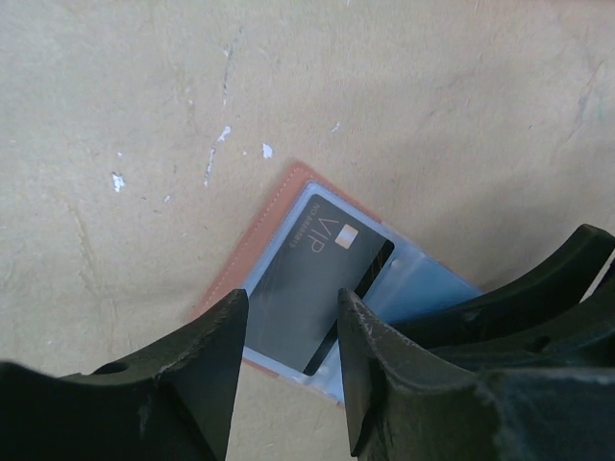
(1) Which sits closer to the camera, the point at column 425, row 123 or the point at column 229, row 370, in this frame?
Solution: point at column 229, row 370
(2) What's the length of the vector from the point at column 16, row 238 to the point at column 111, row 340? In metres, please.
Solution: 0.064
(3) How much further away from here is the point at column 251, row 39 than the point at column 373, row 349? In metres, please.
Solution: 0.088
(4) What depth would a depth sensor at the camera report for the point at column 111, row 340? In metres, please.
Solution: 0.187
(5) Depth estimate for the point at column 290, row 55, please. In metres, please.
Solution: 0.178
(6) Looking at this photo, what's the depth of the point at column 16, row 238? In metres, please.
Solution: 0.168
